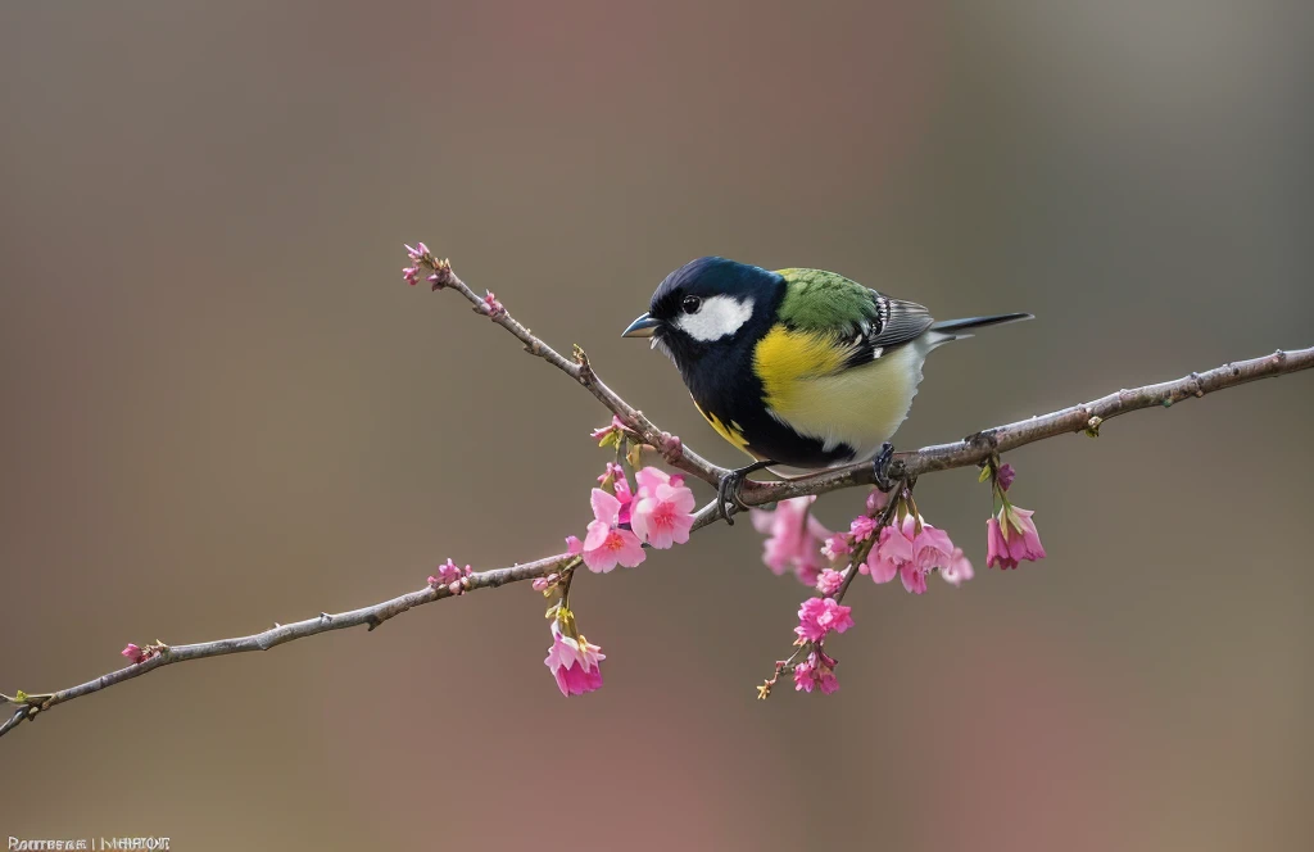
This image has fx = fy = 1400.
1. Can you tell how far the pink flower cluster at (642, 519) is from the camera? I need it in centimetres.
34.6 centimetres
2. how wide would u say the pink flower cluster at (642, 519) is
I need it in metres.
0.033 metres
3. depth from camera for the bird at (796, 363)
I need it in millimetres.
422 millimetres
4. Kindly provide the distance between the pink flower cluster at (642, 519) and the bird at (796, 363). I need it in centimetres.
9.8 centimetres
